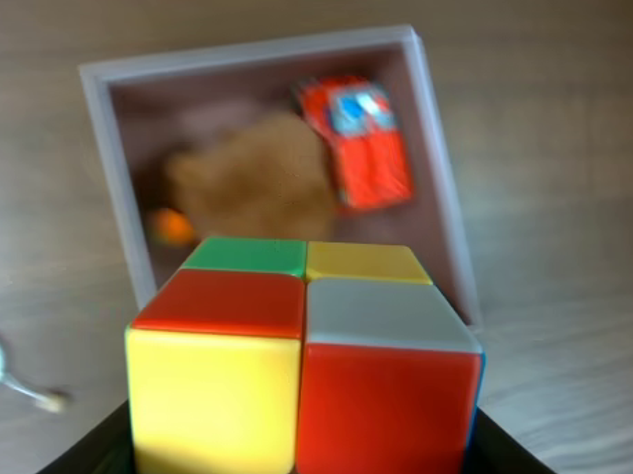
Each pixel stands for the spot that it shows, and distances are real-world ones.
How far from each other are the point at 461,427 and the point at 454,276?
0.788ft

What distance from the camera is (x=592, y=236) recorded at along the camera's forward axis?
43.3cm

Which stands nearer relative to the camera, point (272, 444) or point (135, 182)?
point (272, 444)

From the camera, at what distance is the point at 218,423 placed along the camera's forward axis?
64 millimetres

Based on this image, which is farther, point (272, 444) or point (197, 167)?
point (197, 167)

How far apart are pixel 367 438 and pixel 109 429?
0.127 ft

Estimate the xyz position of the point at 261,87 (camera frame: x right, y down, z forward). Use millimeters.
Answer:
(-37, -100, 299)

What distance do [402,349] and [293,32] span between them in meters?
0.336

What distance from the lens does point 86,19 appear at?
303 mm

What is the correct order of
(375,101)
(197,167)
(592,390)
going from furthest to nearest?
1. (592,390)
2. (375,101)
3. (197,167)

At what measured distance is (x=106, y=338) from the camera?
305 mm

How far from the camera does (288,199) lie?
0.264 m

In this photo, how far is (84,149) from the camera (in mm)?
302

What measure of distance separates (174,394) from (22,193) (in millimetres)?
293

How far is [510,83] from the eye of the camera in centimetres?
40.7

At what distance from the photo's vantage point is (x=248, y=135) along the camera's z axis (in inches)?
10.51

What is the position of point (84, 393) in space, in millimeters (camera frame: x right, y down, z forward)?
(-159, 108, 301)

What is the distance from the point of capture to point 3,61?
11.34 inches

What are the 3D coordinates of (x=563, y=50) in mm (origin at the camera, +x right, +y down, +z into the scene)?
(232, -176, 425)

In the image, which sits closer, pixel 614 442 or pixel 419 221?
pixel 419 221

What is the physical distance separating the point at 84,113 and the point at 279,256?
276mm

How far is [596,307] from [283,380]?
1.518 feet

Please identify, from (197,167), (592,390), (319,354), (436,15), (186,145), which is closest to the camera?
(319,354)
